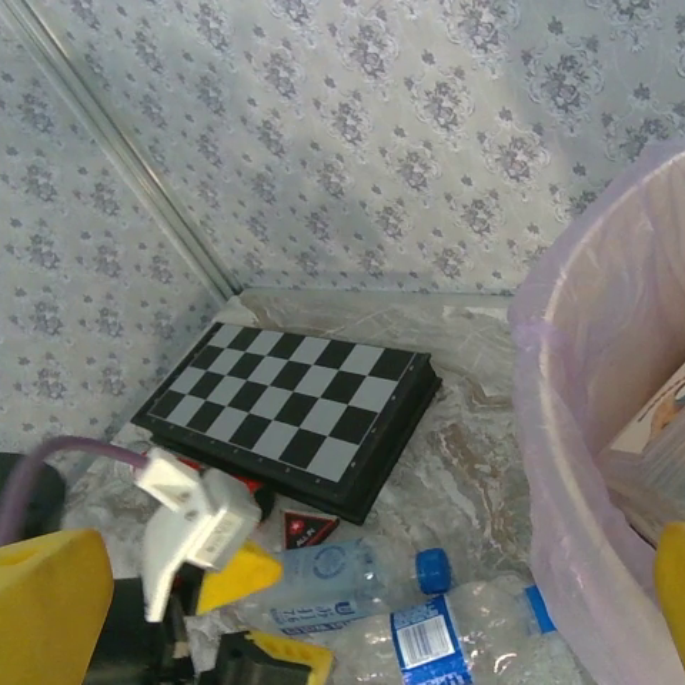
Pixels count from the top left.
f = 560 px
* **TCP advance needed to reach the bin at (570, 371) (cm):** 9.2
* **the bin at (570, 371) left-right offset from the jaws (cm; count right as positive):** 6.3
